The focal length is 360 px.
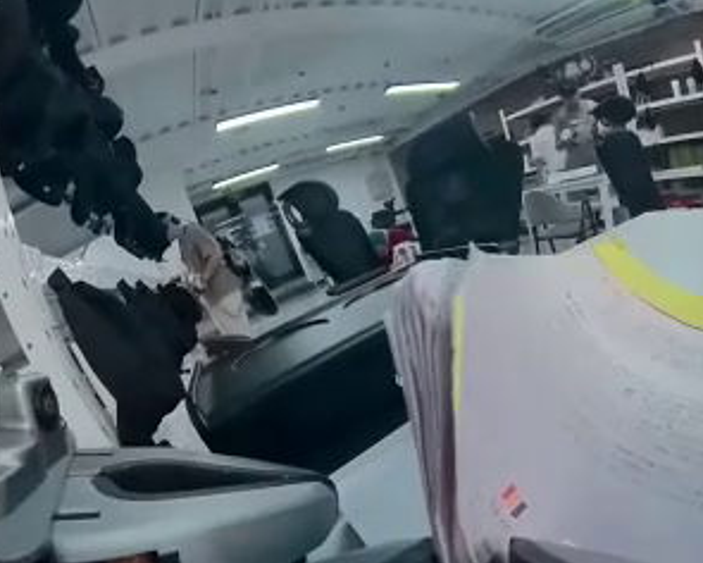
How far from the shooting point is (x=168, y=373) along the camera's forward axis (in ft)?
1.531

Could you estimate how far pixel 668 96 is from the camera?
2.738 meters

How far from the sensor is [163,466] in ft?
0.424

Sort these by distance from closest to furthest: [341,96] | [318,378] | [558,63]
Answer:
[318,378]
[558,63]
[341,96]

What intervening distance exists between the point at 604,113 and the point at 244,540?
76.07 inches

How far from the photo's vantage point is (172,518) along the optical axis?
9.4 centimetres

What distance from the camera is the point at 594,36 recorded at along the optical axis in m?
3.435

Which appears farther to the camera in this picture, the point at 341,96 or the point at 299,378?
the point at 341,96

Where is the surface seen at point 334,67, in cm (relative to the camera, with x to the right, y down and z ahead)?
(-30.1, -243.8, 414.0)

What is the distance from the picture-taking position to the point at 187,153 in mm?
5005

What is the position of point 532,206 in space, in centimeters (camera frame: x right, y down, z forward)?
(131.1, -61.9, 250.4)

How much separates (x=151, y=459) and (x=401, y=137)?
5652mm

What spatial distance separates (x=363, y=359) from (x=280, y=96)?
193.54 inches

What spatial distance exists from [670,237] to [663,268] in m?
0.155

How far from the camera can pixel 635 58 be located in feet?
10.016

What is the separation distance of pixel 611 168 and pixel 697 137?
8.646 ft

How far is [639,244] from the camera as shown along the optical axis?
1.310 ft

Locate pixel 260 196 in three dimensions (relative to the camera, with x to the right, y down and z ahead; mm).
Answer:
(-1296, -1200, 5421)

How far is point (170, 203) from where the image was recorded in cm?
512.6

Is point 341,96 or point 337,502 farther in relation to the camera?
point 341,96

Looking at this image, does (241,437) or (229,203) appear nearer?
(241,437)

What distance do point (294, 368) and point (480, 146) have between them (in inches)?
41.79

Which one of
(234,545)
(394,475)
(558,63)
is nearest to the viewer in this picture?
(234,545)
